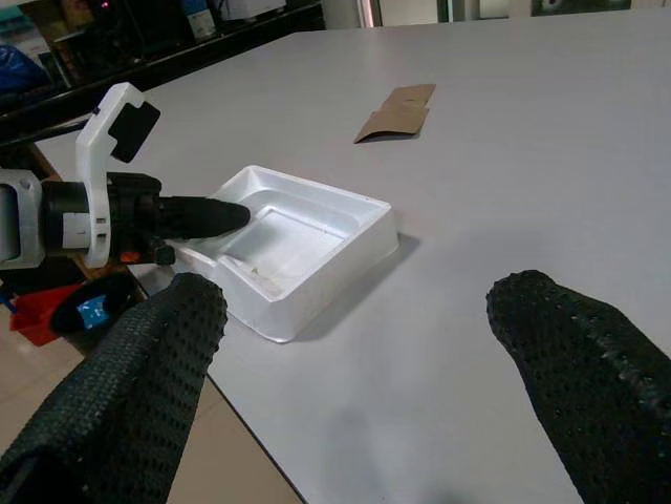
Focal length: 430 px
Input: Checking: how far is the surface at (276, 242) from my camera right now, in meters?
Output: 0.308 meters
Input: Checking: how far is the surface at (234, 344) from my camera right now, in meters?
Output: 0.241 meters
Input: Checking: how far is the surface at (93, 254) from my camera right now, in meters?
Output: 0.274 meters
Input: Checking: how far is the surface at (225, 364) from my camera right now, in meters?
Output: 0.232 meters
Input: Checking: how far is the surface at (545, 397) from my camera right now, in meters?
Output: 0.081 meters
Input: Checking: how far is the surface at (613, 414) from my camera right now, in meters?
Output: 0.064 meters
